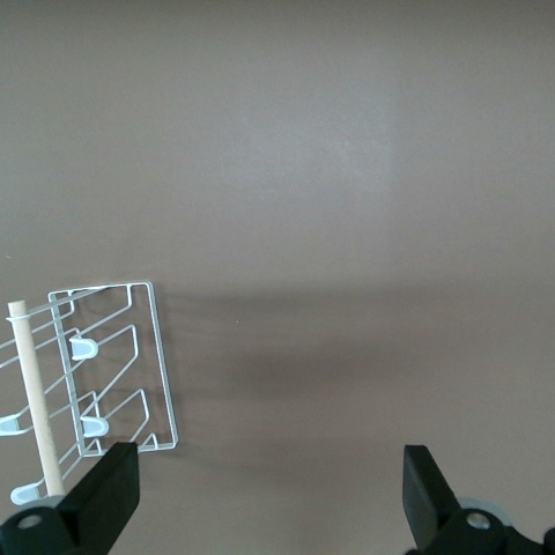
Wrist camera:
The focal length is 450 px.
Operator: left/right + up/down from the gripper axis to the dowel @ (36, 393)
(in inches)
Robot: Left: 9.4 inches and down: 2.5 inches.
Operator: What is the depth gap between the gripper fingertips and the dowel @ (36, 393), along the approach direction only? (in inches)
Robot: About 9.6 inches.
